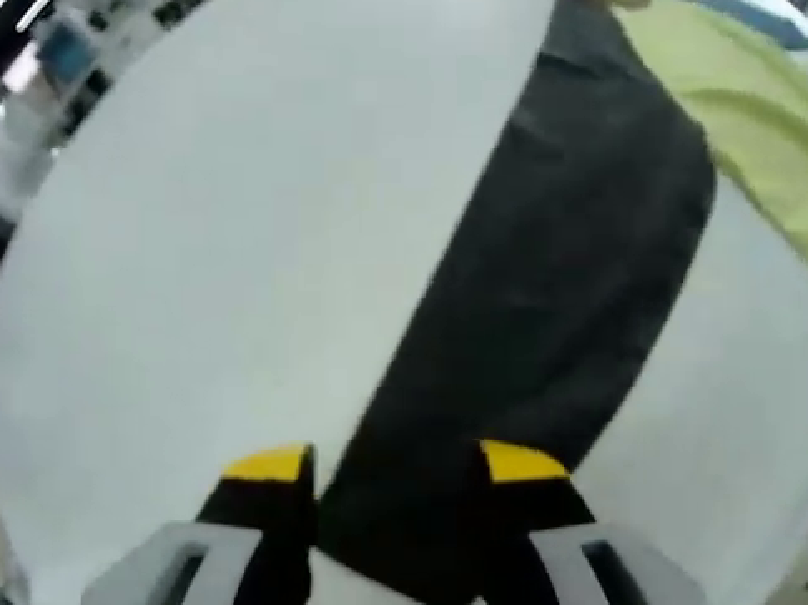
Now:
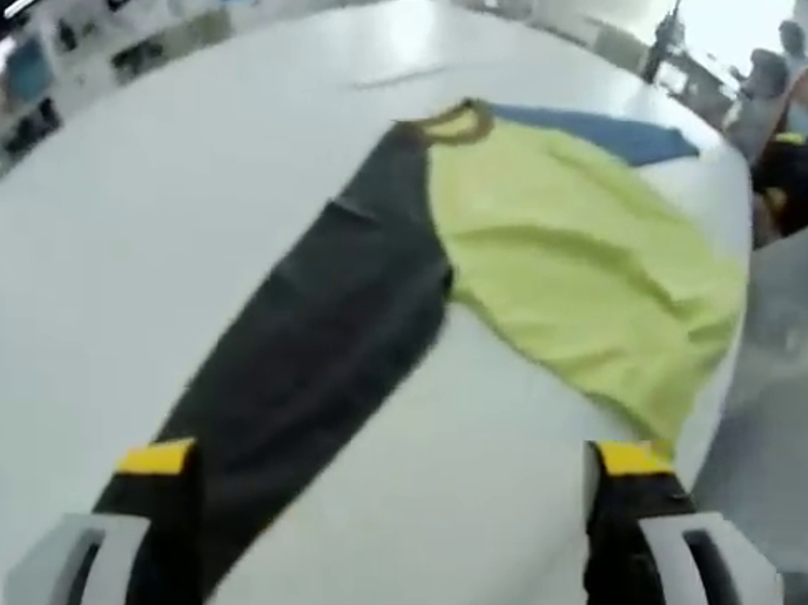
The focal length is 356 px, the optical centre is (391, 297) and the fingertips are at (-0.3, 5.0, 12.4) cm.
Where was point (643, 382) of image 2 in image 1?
out of view
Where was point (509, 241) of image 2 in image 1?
[731, 108]
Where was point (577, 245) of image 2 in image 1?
[780, 119]
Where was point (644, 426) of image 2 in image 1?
out of view
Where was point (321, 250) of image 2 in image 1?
[556, 99]
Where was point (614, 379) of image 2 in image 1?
out of view
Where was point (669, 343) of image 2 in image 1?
out of view
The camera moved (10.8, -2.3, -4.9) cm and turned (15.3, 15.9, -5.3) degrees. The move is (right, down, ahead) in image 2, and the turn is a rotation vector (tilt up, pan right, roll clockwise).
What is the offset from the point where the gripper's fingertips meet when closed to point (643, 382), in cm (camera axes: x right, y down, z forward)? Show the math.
Match in image 1: out of view, so can't triangulate
Estimated depth ≈ 20.5 cm
Right of the camera ≈ 18.3 cm
Down from the camera ≈ 6.2 cm
From the fingertips = (right, down, depth) - fingertips = (18.3, 6.2, 20.5) - (-0.3, 5.0, 12.4) = (18.6, 1.2, 8.1) cm
If I closed now, would that point be between the fingertips? no
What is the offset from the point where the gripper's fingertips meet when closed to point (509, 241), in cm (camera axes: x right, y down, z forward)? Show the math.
Match in image 1: (731, 108)
Lens distortion: too large to triangulate
Estimated depth ≈ 27.6 cm
Right of the camera ≈ 9.6 cm
Down from the camera ≈ -4.6 cm
From the fingertips = (right, down, depth) - fingertips = (9.6, -4.6, 27.6) - (-0.3, 5.0, 12.4) = (9.9, -9.6, 15.2) cm
If I closed now, would that point be between the fingertips? no
